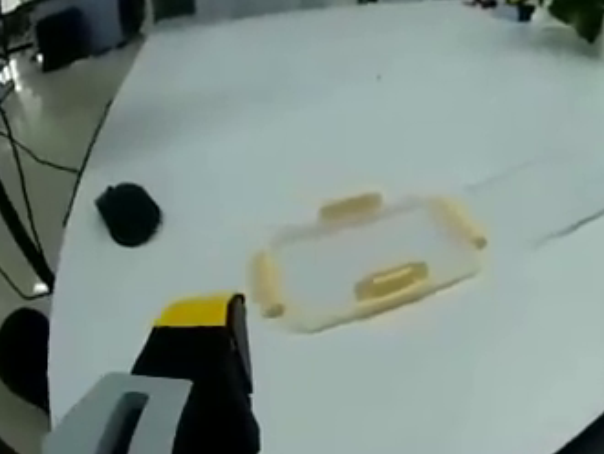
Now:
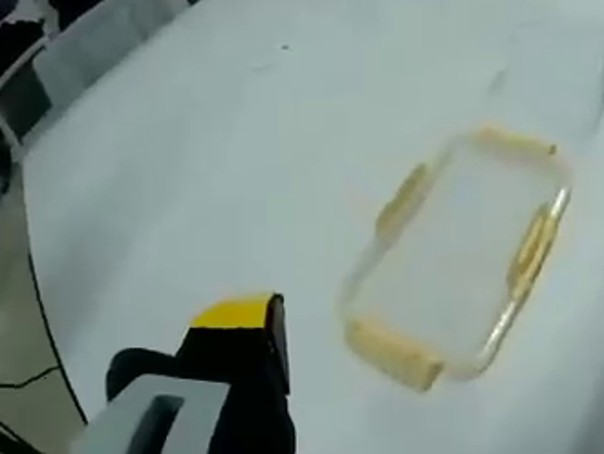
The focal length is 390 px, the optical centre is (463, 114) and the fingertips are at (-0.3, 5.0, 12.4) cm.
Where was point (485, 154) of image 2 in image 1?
[431, 219]
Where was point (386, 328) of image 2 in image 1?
[274, 268]
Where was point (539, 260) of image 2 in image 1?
[398, 300]
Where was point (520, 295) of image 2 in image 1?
[365, 309]
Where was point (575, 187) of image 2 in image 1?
[475, 277]
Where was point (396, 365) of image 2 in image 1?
[262, 290]
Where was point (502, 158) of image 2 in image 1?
[439, 228]
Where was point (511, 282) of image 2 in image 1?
[359, 294]
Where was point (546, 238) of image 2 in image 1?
[414, 290]
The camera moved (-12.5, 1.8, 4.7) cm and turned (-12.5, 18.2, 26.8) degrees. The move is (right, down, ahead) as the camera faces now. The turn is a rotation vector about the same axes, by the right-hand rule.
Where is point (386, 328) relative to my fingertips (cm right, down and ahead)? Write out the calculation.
In image 1: (274, 268)
Lens distortion: significant, but it mostly cancels in the depth
With the camera's turn undone = (274, 268) rotated by (12.5, -18.2, -26.8) degrees = (209, 301)
Parallax in x = 209 − 386 = -177 px
Pixels from centre = 209 − 463 = -254 px
Depth = (focal length × move right − pixels from centre × move ahead) ÷ parallax = (390 × (-12.5) − (-254) × 4.7) ÷ (-177) = (-4875 − (-1193.8)) ÷ (-177) = -3681.2 ÷ (-177) = 20.8 cm
Right of the camera ≈ -4.7 cm
Down from the camera ≈ 13.0 cm
From the fingertips = (right, down, depth) − fingertips = (-4.7, 13.0, 20.8) − (-0.3, 5.0, 12.4) = (-4.4, 8.0, 8.4) cm
Between the fingers? no
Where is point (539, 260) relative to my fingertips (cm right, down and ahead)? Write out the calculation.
In image 1: (398, 300)
Lens distortion: significant, but it mostly cancels in the depth
With the camera's turn undone = (398, 300) rotated by (12.5, -18.2, -26.8) degrees = (350, 252)
Parallax in x = 350 − 539 = -189 px
Pixels from centre = 350 − 463 = -113 px
Depth = (focal length × move right − pixels from centre × move ahead) ÷ parallax = (390 × (-12.5) − (-113) × 4.7) ÷ (-189) = (-4875 − (-531.1)) ÷ (-189) = -4343.9 ÷ (-189) = 23.0 cm
Right of the camera ≈ 4.8 cm
Down from the camera ≈ 9.2 cm
From the fingertips = (right, down, depth) − fingertips = (4.8, 9.2, 23.0) − (-0.3, 5.0, 12.4) = (5.1, 4.2, 10.6) cm
Between the fingers? no
